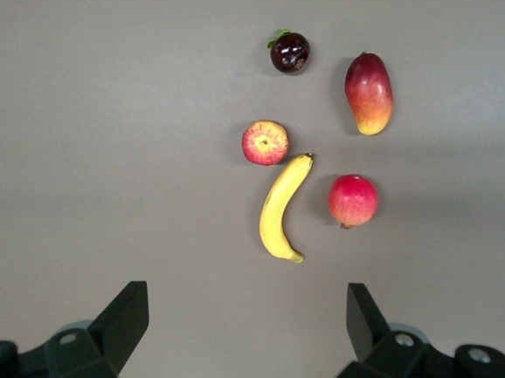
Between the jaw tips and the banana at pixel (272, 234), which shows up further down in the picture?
the jaw tips
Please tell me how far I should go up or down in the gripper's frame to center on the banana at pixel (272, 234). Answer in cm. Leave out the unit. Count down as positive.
+7.7
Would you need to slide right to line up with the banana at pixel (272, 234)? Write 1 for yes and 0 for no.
1
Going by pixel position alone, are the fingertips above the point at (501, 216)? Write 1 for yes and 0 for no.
0
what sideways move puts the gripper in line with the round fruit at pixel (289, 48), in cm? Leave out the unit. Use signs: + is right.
+4.1
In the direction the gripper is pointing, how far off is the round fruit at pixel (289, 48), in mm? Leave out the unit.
360
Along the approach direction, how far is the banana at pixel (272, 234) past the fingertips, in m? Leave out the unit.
0.398
